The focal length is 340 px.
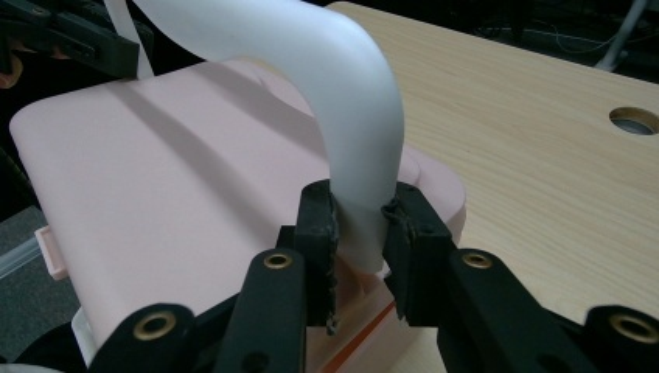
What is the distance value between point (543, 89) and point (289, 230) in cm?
46.6

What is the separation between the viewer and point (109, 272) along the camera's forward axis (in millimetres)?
97

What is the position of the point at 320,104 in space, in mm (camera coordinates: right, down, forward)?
(-2, -20, 83)

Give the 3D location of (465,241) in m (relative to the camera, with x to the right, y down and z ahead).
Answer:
(0.122, 0.050, 0.301)

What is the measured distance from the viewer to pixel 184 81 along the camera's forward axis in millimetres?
216

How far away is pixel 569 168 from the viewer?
1.117 feet

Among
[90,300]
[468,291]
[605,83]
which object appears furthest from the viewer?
[605,83]

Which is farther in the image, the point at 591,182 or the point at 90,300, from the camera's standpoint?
the point at 591,182

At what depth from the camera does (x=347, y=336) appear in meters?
0.11

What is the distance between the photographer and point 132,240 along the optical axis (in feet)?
0.36

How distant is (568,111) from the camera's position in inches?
15.62

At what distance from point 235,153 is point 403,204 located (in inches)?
4.10

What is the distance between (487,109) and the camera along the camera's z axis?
0.41 metres

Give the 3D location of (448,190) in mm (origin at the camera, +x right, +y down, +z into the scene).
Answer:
(57, 2, 160)

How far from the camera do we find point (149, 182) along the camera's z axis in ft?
0.48

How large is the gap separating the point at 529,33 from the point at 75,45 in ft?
6.64

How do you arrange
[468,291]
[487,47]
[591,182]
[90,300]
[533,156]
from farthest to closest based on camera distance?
[487,47] → [533,156] → [591,182] → [90,300] → [468,291]

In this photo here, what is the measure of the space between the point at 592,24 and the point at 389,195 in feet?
7.17

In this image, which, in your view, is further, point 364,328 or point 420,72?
point 420,72

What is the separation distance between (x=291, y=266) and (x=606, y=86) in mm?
520

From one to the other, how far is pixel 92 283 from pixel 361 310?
79mm

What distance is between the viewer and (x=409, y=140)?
39.4 centimetres

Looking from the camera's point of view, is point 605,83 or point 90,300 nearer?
point 90,300
